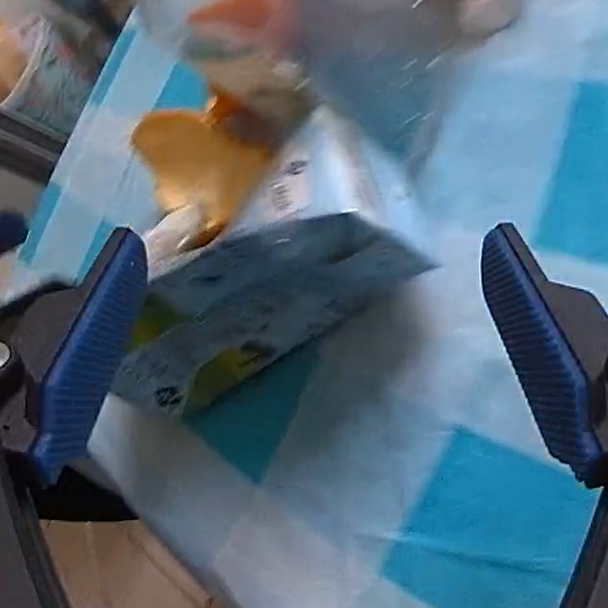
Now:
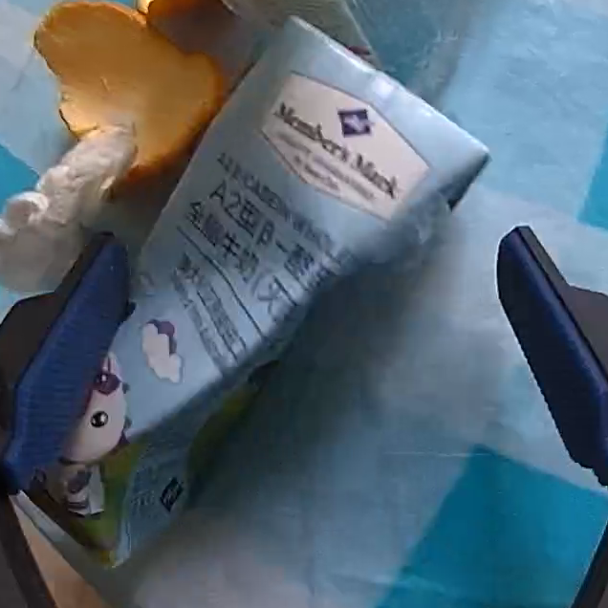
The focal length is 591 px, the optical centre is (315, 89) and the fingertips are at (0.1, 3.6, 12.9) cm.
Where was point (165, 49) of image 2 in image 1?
[229, 143]
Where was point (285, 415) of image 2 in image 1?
[311, 405]
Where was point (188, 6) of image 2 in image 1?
[239, 111]
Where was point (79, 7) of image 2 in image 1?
[162, 116]
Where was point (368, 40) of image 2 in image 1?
[354, 128]
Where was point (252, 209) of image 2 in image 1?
[265, 244]
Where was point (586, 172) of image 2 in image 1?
[533, 206]
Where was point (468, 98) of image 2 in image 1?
[443, 159]
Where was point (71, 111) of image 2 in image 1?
[164, 194]
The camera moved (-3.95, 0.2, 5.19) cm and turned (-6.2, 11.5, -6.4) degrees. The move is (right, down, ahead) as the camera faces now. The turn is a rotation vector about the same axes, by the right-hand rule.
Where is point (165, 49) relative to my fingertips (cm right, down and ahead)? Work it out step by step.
In image 1: (229, 143)
Lens distortion: small
Without the rotation = (229, 143) rotated by (6.2, -11.5, 6.4) degrees = (101, 63)
Parallax in x = 101 - 165 = -64 px
Pixels from centre = 101 - 315 = -214 px
Depth = (focal length × move right - pixels from centre × move ahead) / parallax = (591 × (-3.95) - (-214) × 5.19) / (-64) = (-2334.45 - (-1110.66)) / (-64) = -1223.79 / (-64) = 19.1 cm
Right of the camera ≈ -5.0 cm
Down from the camera ≈ -1.4 cm
Offset = (right, down, depth) - fingertips = (-5.0, -1.4, 19.1) - (0.1, 3.6, 12.9) = (-5.1, -5.0, 6.2) cm
Would the fingertips close on that exact spot? no
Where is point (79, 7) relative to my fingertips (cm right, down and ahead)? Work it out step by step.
In image 1: (162, 116)
Lens distortion: too large to triangulate
Depth ≈ 19.9 cm
Right of the camera ≈ -8.5 cm
Down from the camera ≈ -3.0 cm
Offset = (right, down, depth) - fingertips = (-8.5, -3.0, 19.9) - (0.1, 3.6, 12.9) = (-8.6, -6.6, 7.0) cm
Would the fingertips close on that exact spot? no
